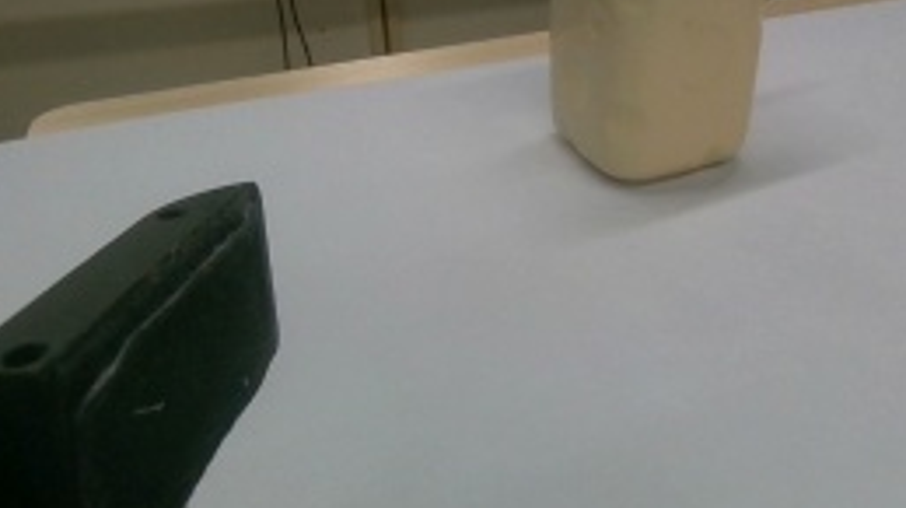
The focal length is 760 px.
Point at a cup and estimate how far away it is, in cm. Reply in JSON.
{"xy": [655, 47], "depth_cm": 32.2}
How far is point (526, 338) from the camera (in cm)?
26.8
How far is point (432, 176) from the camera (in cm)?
37.0
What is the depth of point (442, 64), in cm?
55.2
